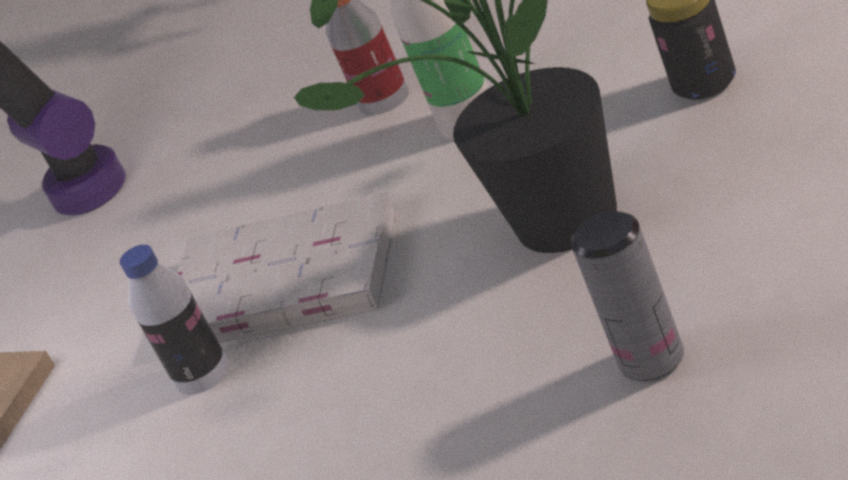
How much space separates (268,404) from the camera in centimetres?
159.1

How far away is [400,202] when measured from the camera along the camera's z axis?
1.76 meters

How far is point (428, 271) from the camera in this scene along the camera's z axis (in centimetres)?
166.0

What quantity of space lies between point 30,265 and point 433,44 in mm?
489

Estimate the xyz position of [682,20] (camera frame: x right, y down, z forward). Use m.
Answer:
(0.231, -0.196, 1.670)

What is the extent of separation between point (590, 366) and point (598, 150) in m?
0.20

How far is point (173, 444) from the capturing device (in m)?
1.59

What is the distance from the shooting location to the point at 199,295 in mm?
1713

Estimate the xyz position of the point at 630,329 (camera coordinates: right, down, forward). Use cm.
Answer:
(15.6, 6.8, 141.0)

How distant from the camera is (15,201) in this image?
202.8cm

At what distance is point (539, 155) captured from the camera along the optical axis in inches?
60.30

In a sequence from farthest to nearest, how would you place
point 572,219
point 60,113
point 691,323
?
point 60,113 → point 572,219 → point 691,323

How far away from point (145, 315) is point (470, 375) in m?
0.28

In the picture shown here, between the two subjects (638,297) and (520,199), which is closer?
(638,297)

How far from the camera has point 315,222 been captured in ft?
5.71

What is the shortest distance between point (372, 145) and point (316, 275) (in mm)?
231

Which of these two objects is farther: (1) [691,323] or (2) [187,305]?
(2) [187,305]
